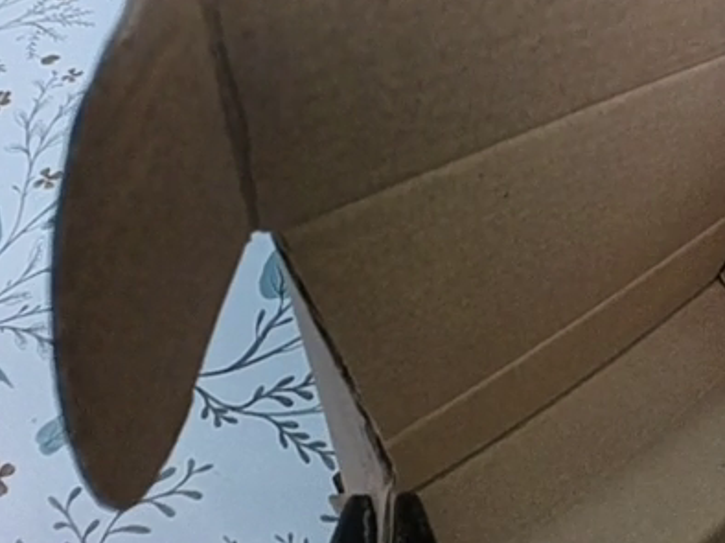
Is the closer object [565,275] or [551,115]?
[551,115]

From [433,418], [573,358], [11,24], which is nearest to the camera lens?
[433,418]

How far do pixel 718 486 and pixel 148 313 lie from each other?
0.203m

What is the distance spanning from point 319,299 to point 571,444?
141 millimetres

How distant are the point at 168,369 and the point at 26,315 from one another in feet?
0.636

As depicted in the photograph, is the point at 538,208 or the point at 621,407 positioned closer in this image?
the point at 538,208

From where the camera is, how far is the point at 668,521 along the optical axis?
0.596 ft

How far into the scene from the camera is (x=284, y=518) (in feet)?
0.633

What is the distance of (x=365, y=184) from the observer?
0.077 metres

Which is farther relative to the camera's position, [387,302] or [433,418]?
[433,418]

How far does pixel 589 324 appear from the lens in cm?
16.8

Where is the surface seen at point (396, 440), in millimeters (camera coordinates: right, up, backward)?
(8, -43, -154)

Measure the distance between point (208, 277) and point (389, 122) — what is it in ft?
0.090

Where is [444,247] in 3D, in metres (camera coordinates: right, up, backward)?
(0.013, 0.004, -0.098)

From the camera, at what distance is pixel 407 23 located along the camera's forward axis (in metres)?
0.059

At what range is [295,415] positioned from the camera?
212 mm

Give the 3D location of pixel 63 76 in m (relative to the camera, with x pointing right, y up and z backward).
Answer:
(-0.168, 0.104, -0.310)

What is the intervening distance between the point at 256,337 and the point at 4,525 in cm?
11.8

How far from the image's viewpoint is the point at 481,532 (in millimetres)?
185

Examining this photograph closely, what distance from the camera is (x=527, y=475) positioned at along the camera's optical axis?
194mm

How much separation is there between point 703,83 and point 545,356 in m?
0.088

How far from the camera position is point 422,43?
0.203ft

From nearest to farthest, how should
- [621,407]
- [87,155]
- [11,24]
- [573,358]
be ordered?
[87,155], [573,358], [621,407], [11,24]
